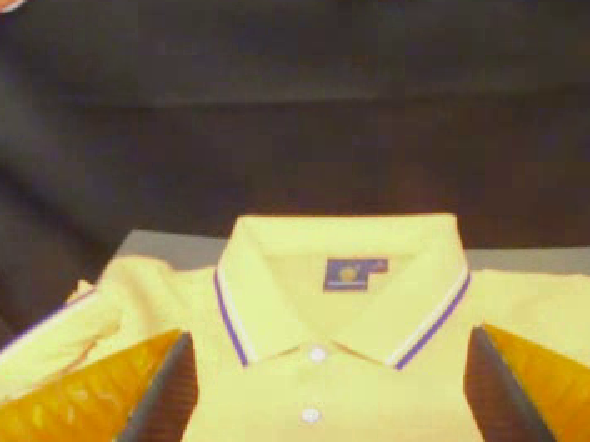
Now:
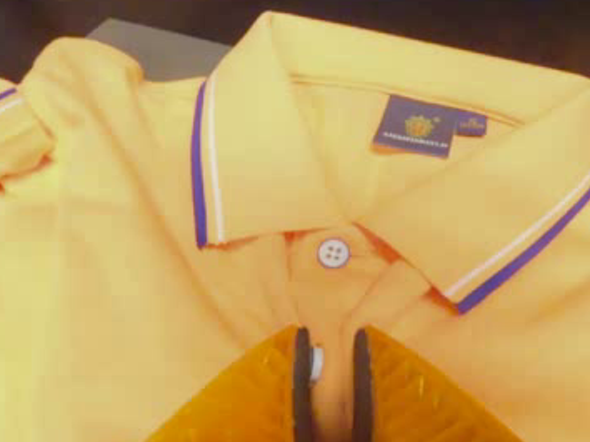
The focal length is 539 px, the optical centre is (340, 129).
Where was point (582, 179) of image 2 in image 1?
[453, 274]
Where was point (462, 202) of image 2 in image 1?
[383, 314]
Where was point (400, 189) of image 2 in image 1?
[345, 312]
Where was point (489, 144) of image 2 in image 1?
[392, 275]
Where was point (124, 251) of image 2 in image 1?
[205, 362]
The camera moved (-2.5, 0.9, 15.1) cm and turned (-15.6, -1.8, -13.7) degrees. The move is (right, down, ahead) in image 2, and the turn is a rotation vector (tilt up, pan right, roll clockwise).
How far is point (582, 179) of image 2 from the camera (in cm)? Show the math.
Same point in image 1: (453, 274)
Lens distortion: too large to triangulate
Estimated depth ≈ 18.7 cm
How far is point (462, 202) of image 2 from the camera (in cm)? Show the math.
Same point in image 1: (383, 314)
Lens distortion: too large to triangulate
Estimated depth ≈ 17.2 cm
